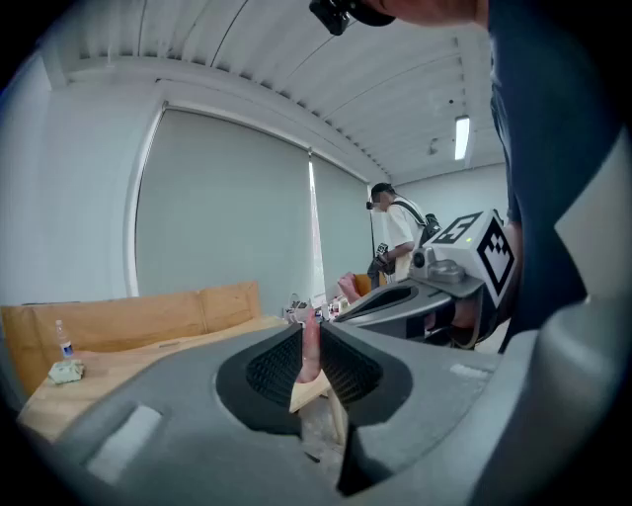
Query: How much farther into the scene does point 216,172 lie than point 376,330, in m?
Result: 0.99m.
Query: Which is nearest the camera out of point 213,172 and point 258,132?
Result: Point 213,172.
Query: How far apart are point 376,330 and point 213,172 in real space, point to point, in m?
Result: 1.54m.
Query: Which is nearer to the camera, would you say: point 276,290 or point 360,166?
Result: Point 276,290.
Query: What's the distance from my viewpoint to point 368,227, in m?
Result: 3.08m.
